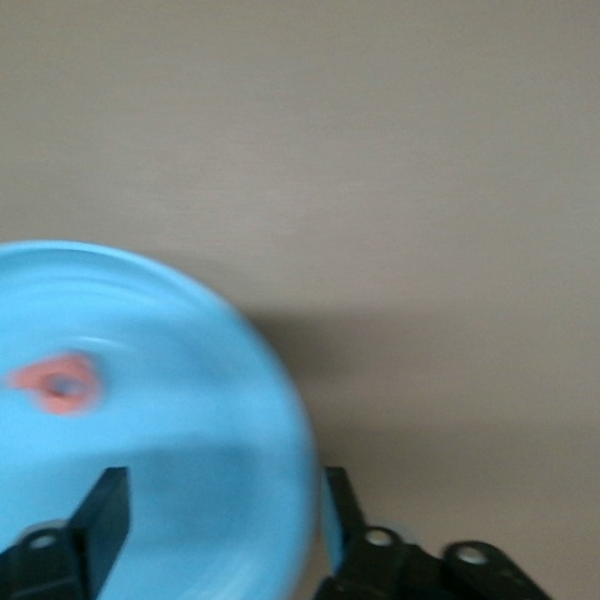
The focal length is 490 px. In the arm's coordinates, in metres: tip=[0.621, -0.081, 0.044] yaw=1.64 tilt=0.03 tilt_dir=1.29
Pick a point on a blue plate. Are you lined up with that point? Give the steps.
Blue plate: at (199, 413)
Going straight down, the gripper lands at: (228, 443)
Gap right in the image ≈ -0.012 m
Gap up in the image ≈ 0.013 m
Image right, in the arm's axes = (cos(yaw), sin(yaw)) = (cos(1.64), sin(1.64)) = (-0.069, 0.998)
Image up, in the arm's axes = (-sin(yaw), cos(yaw)) = (-0.998, -0.069)
Move = gap right × image right + gap up × image up = -0.012 × (-0.069, 0.998) + 0.013 × (-0.998, -0.069) = (-0.012, -0.013) m
Target = tip + move = (0.621, -0.081) + (-0.012, -0.013) = (0.609, -0.094) m
Length of the move = √((-0.012)² + (-0.013)²) = 0.018 m
Lined up (within 0.02 m)? 0.018 < 0.02, so yes
